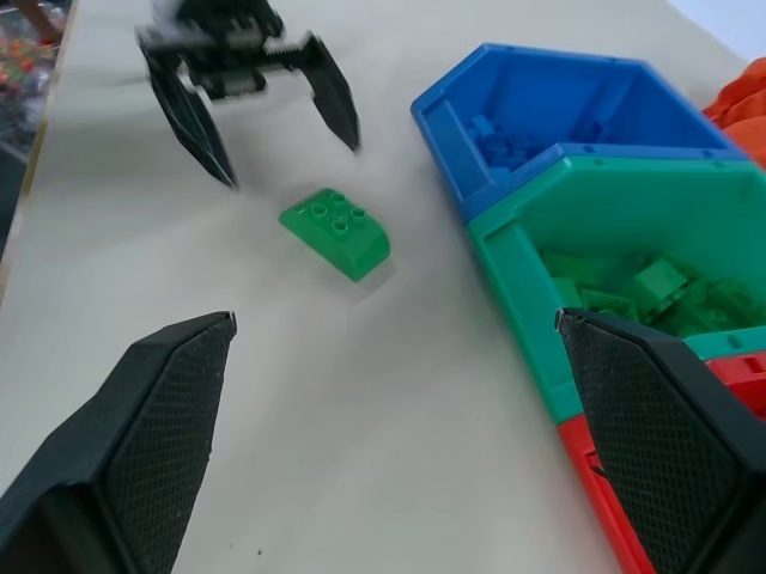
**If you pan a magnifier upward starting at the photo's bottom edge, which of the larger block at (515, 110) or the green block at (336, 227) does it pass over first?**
the green block

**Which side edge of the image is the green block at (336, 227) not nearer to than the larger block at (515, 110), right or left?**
right

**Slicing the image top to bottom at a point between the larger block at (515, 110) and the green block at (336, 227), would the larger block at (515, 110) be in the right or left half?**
right

